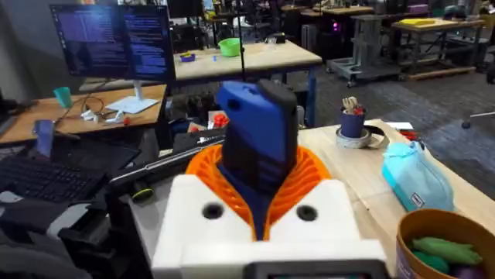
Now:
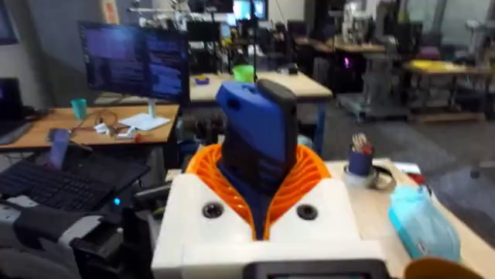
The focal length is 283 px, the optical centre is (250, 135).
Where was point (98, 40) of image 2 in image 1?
[74, 24]
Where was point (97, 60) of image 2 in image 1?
[75, 45]
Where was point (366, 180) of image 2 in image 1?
[358, 141]
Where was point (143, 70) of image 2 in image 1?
[124, 52]
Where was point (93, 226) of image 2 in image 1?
[81, 215]
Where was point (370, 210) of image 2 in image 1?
[364, 170]
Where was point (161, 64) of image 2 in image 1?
[142, 44]
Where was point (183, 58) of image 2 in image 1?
[165, 36]
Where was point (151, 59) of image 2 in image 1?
[131, 39]
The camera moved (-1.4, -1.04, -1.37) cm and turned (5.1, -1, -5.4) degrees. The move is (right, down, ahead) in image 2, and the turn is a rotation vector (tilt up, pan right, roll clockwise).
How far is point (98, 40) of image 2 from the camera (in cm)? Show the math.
Same point in image 1: (74, 24)
Lens distortion: small
With the camera's turn undone = (74, 24) rotated by (-5.1, 1, 5.4) degrees = (96, 38)
Disparity in x = 96 − 98 = -2 px, too small to triangulate
Depth by eye ≈ 143.3 cm
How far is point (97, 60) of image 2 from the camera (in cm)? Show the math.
Same point in image 1: (75, 45)
Lens distortion: small
With the camera's turn undone = (75, 45) rotated by (-5.1, 1, 5.4) degrees = (94, 58)
Disparity in x = 94 − 97 = -3 px, too small to triangulate
Depth by eye ≈ 147.0 cm
